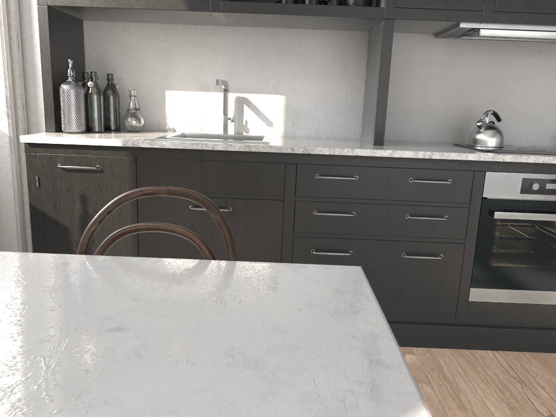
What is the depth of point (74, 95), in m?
2.286
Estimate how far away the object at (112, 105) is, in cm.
261.7
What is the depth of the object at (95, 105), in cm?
246.2
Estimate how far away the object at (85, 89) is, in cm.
255.5
